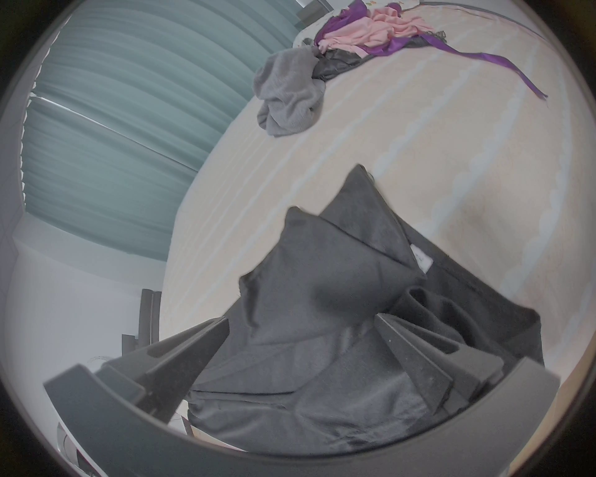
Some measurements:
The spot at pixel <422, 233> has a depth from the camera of 11 centimeters.
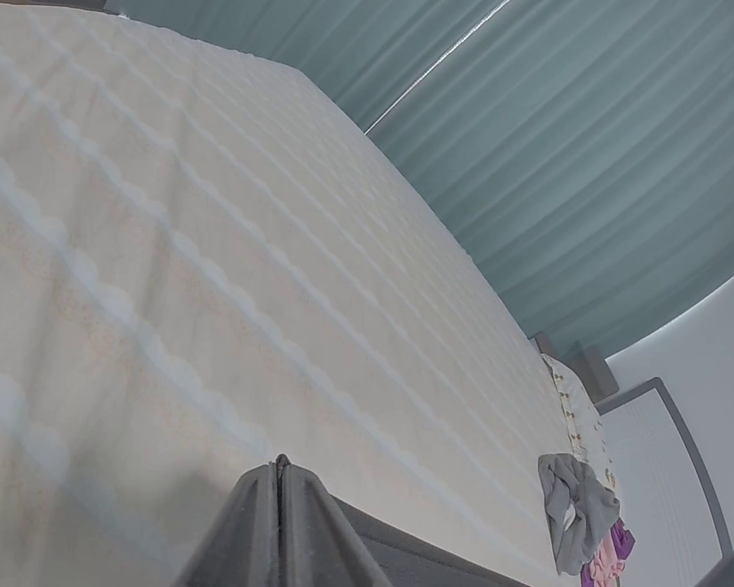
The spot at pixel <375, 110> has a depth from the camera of 139 centimeters.
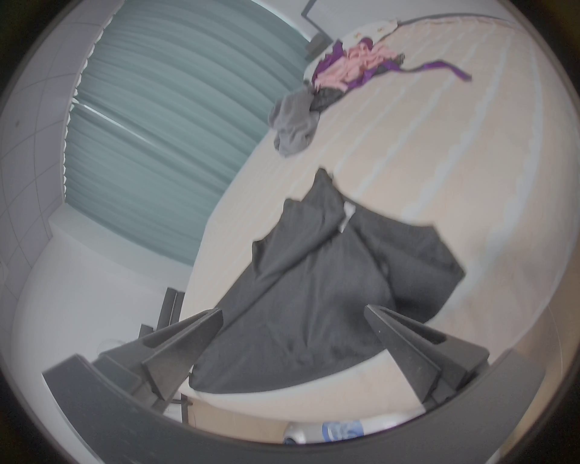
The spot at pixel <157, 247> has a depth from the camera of 192 centimeters.
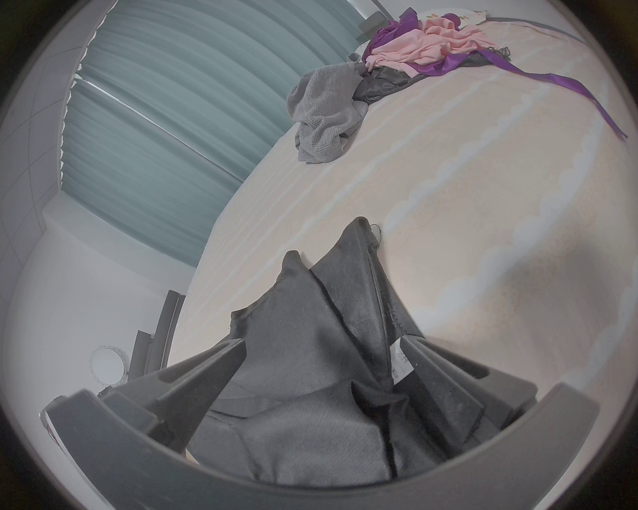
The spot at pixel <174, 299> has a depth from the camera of 175 centimeters.
